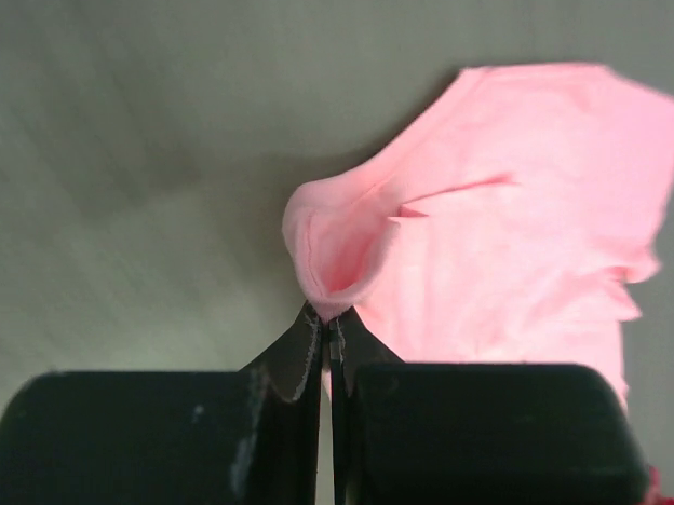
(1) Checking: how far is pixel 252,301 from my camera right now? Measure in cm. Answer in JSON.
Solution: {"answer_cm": 21.8}
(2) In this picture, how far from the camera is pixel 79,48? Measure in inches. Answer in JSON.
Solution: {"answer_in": 6.1}
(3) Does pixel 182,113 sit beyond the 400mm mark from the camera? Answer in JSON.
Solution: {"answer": false}
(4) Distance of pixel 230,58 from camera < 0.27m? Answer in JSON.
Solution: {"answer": true}
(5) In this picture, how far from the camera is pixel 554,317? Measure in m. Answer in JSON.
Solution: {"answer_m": 0.345}
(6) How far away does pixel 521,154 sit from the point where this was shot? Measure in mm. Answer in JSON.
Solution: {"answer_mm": 281}
